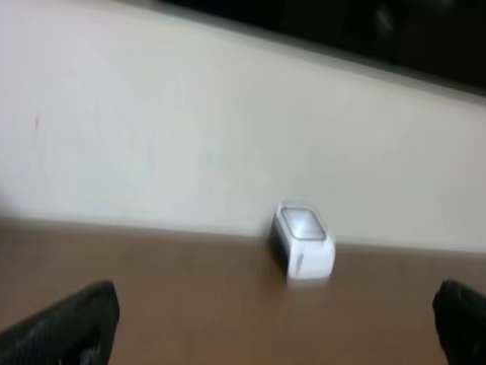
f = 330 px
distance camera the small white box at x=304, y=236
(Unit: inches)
22 in
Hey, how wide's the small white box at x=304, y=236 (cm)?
10 cm
